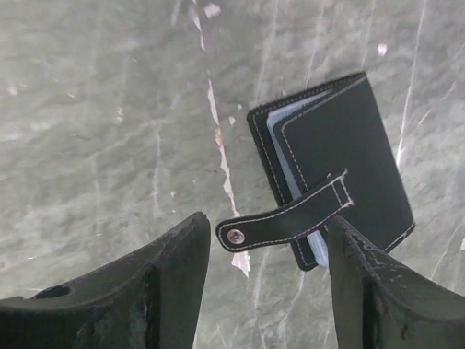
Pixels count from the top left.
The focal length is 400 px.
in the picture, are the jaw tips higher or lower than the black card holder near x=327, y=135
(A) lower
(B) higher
(A) lower
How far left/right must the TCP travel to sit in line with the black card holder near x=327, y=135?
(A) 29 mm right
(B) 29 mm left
(A) 29 mm right
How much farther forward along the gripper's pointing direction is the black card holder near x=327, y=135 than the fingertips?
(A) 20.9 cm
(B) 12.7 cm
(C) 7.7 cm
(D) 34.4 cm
(C) 7.7 cm
